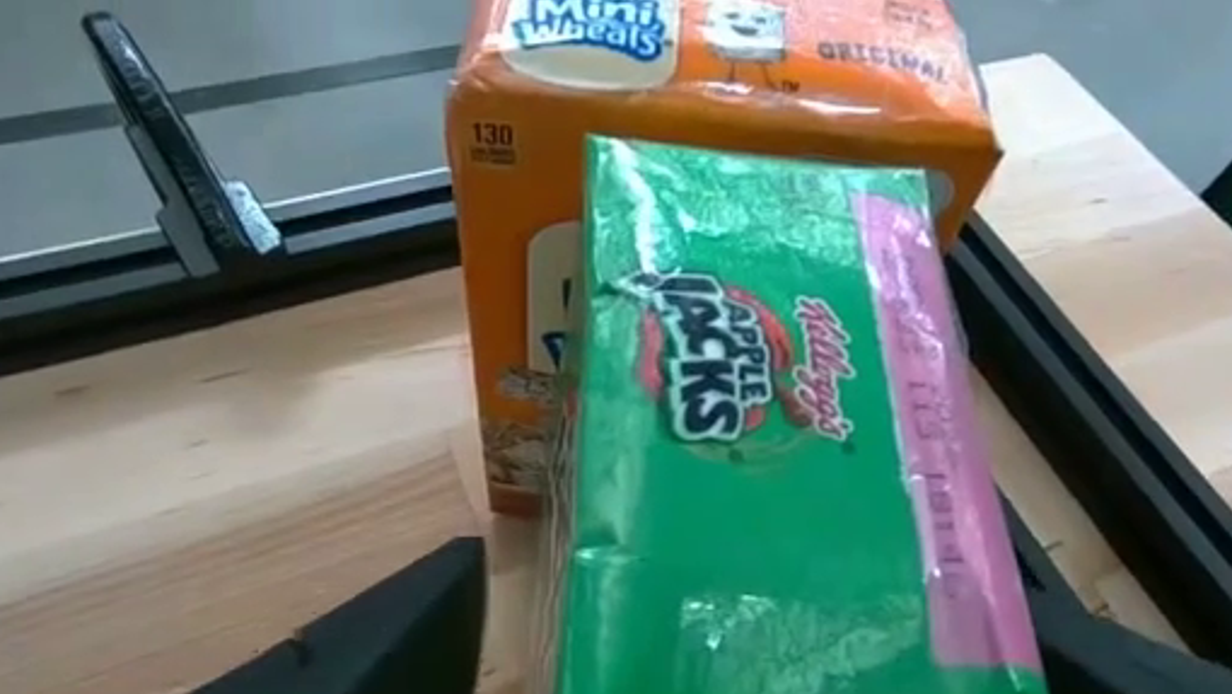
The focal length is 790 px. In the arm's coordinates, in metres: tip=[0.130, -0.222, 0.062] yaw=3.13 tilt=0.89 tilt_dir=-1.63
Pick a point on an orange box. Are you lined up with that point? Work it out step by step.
Orange box: at (781, 76)
Going straight down, the gripper lands at: (697, 565)
Error right in the image ≈ 0.007 m
Error up in the image ≈ 0.049 m
Image right, in the arm's axes = (cos(yaw), sin(yaw)) = (cos(3.13), sin(3.13)) = (-1.000, 0.012)
Image up, in the arm's axes = (-sin(yaw), cos(yaw)) = (-0.012, -1.000)
Move = error right × image right + error up × image up = 0.007 × (-1.000, 0.012) + 0.049 × (-0.012, -1.000) = (-0.008, -0.049) m
Goal = tip + move = (0.130, -0.222) + (-0.008, -0.049) = (0.122, -0.271) m
Distance to move = √((-0.008)² + (-0.049)²) = 0.050 m
Lined up (within 0.02 m)? 0.050 ≥ 0.02, so no
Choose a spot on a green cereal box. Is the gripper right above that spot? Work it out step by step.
Green cereal box: at (795, 671)
Going straight down, the gripper lands at: (697, 565)
Error right in the image ≈ 0.001 m
Error up in the image ≈ -0.025 m
Image right, in the arm's axes = (cos(yaw), sin(yaw)) = (cos(3.13), sin(3.13)) = (-1.000, 0.012)
Image up, in the arm's axes = (-sin(yaw), cos(yaw)) = (-0.012, -1.000)
Move = error right × image right + error up × image up = 0.001 × (-1.000, 0.012) + (-0.025) × (-0.012, -1.000) = (-0.001, 0.025) m
Goal = tip + move = (0.130, -0.222) + (-0.001, 0.025) = (0.129, -0.197) m
Distance to move = √((-0.001)² + 0.025²) = 0.025 m
Lined up (within 0.02 m)? 0.025 ≥ 0.02, so no
